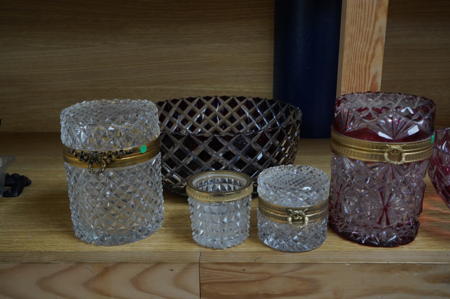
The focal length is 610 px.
From the gilt brass mount band at (380, 150), how far is the gilt rim on small jar at (219, 194)? Tell me briefly. ~18.6 centimetres
What is the true 3D distance from the small cut glass trinket box at (113, 170) to the ruby overlaid glass jar at (379, 166)? Tell me briefly. Looks like 30.3 centimetres.
Estimate how far the spot at pixel (387, 135) lies from the spot at pixel (154, 237) in the physical scene. Tell me briefly. Estimated: 30.2 centimetres.
How much distance separates the camera from the gilt brass mount band at (380, 150)? Tell me briefly. Approximately 67.6 centimetres.
Determine whether the gilt rim on small jar at (219, 194) is positioned at a distance of less than 100 centimetres from the camera. Yes.
Find the real distance, not the image one, between the spot at pixel (64, 240) and the spot at pixel (345, 218). Answer in a sentence. It's about 34.1 centimetres.
Range to the ruby overlaid glass jar at (379, 166)? Tell me briefly. 68.7 centimetres or so.
